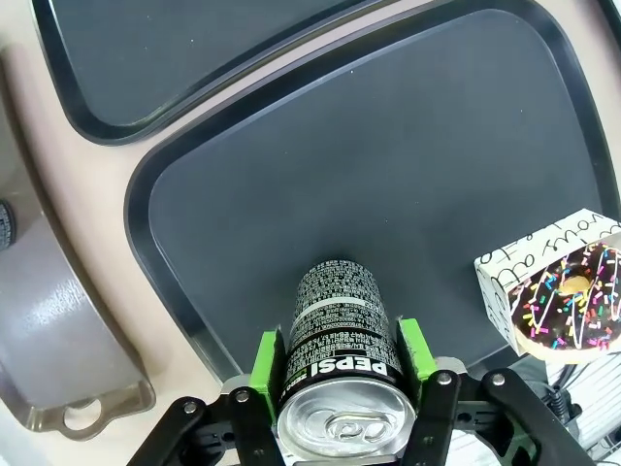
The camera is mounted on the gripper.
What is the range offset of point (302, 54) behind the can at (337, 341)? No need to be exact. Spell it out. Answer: seventy-six millimetres
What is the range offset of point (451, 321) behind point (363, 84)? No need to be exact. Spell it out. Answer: forty-seven millimetres
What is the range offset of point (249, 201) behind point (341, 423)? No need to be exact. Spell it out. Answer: one hundred seventeen millimetres
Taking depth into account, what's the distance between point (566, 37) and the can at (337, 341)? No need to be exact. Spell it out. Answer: two hundred fifty-five millimetres
